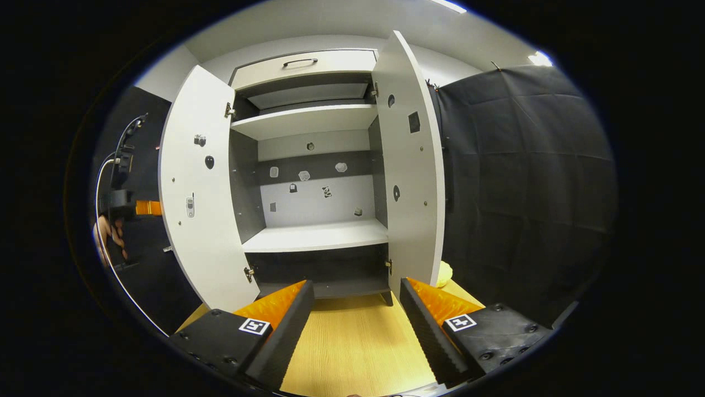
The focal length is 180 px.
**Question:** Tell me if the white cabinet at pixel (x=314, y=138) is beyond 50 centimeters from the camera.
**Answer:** Yes

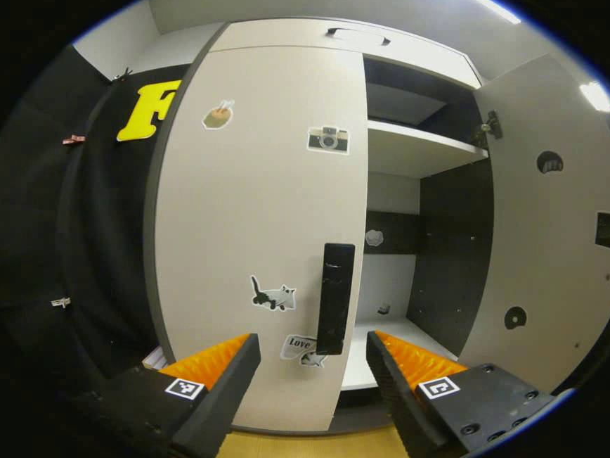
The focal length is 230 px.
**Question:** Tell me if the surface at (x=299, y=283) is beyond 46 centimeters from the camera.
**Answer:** No

